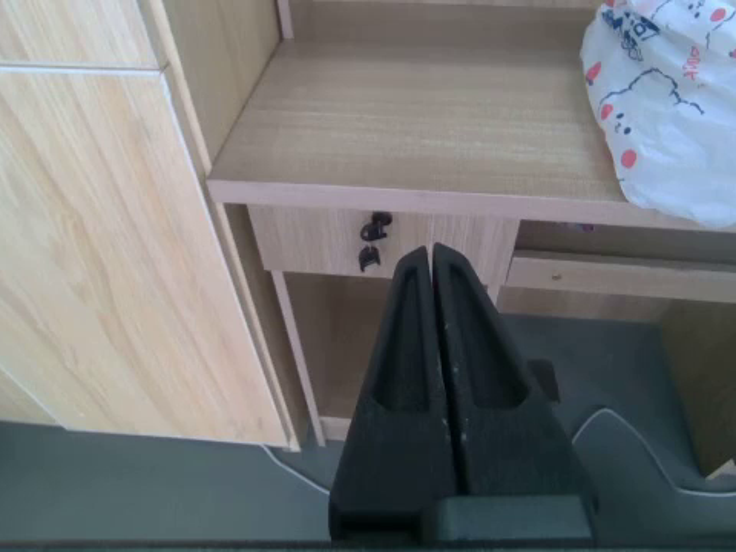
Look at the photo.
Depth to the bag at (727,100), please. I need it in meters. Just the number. 0.429
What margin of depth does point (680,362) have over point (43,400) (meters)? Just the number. 0.202
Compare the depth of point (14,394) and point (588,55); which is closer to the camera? point (588,55)
